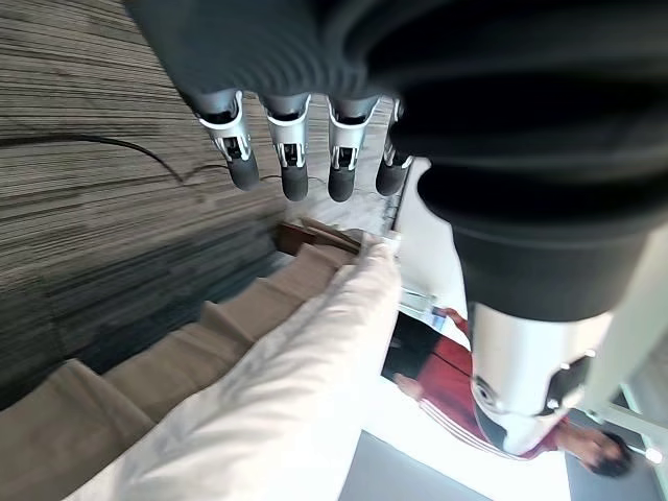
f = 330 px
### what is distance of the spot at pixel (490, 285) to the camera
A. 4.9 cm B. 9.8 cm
B

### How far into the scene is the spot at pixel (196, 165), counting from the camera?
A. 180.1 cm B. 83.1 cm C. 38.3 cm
B

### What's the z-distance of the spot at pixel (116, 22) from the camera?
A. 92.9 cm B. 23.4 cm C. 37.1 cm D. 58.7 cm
D

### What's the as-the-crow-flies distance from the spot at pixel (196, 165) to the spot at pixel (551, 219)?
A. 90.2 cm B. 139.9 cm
A

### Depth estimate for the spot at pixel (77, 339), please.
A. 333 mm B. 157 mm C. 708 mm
C

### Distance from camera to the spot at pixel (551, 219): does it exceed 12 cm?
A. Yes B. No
B

